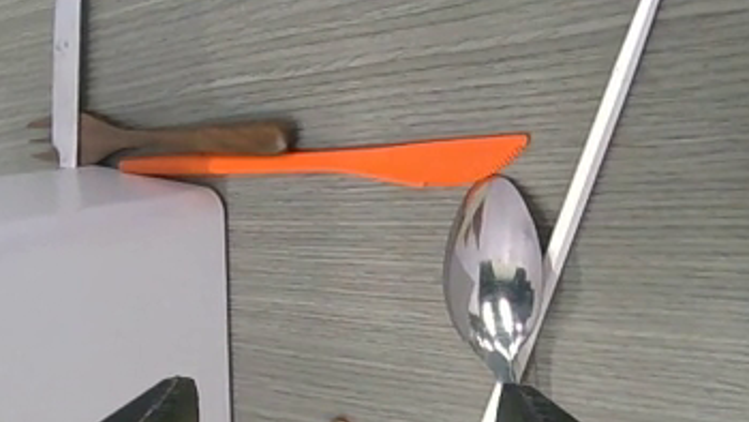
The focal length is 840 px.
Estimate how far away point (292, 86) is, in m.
0.292
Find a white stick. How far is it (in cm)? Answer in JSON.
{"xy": [615, 99], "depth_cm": 22.0}
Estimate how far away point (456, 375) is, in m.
0.278
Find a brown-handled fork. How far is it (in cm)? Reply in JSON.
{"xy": [105, 138], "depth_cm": 35.8}
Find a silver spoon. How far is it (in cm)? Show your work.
Pixel: (495, 266)
Opposite edges: (493, 178), (493, 371)
Apparent size = 371 − 178 = 193 px
Actual size ≈ 5.8 cm
Depth = focal length × actual size / apparent size = 840 × 5.8 / 193 = 25.2 cm
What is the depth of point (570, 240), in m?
0.239
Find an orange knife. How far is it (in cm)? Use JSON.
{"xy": [467, 159], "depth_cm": 25.5}
